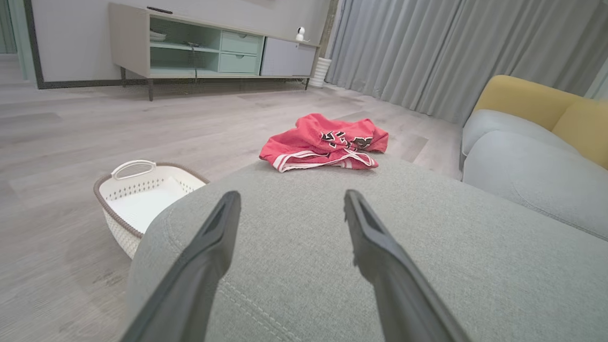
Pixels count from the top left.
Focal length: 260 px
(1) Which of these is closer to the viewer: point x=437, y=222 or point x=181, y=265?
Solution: point x=181, y=265
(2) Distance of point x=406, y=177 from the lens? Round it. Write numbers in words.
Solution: forty-six centimetres
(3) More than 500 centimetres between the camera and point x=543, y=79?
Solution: no
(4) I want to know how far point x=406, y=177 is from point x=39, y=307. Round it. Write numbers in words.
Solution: seventy-five centimetres
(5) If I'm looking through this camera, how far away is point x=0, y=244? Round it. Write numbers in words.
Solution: fifty-five centimetres
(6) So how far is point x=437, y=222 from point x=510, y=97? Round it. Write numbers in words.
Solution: two hundred eighty-one centimetres
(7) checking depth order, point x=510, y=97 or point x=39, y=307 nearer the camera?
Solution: point x=39, y=307
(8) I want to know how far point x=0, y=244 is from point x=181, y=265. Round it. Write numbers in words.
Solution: eighty-five centimetres
